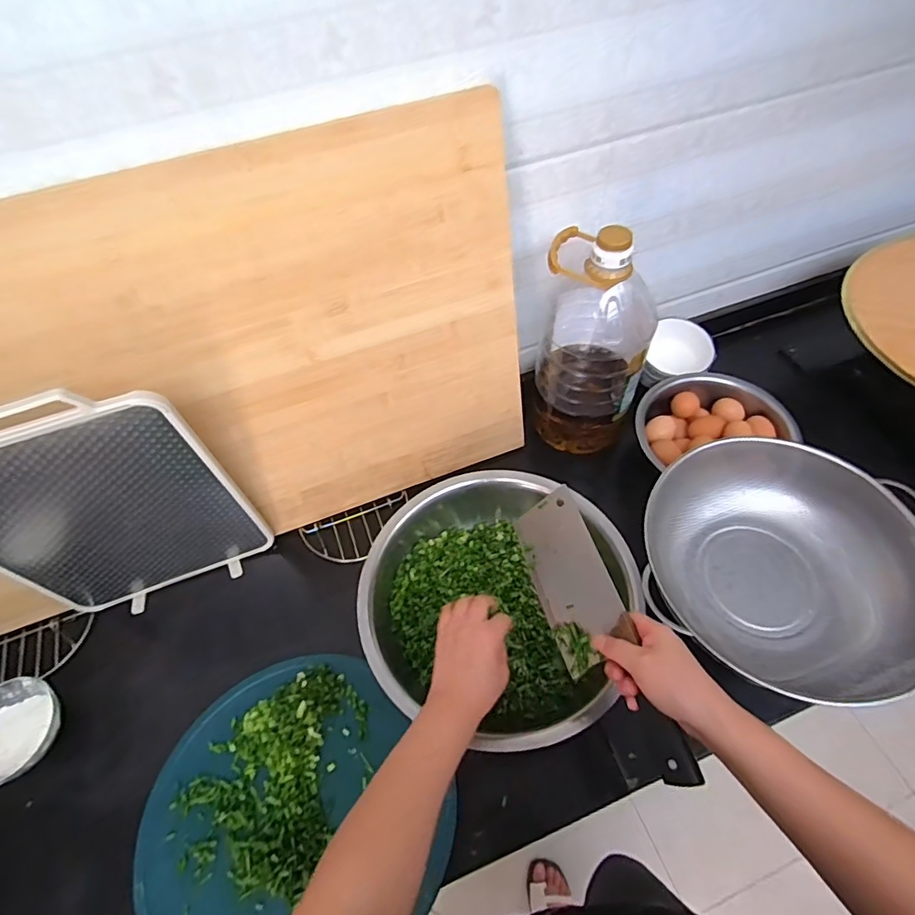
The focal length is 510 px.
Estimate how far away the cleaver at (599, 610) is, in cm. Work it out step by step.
Edges: (535, 504), (667, 785)
True size ~ 30.7 cm
Size in the image = sqrt((667 - 535)**2 + (785 - 504)**2) = 310 px
Distance = focal length * true size / size in the image = 510 * 30.7 / 310 = 50.5 cm
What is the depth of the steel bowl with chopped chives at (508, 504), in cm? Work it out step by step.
Edges: (357, 606), (646, 606)
True size ~ 38.4 cm
Size in the image = 646 - 357 = 289 px
Distance = focal length * true size / size in the image = 510 * 38.4 / 289 = 67.8 cm
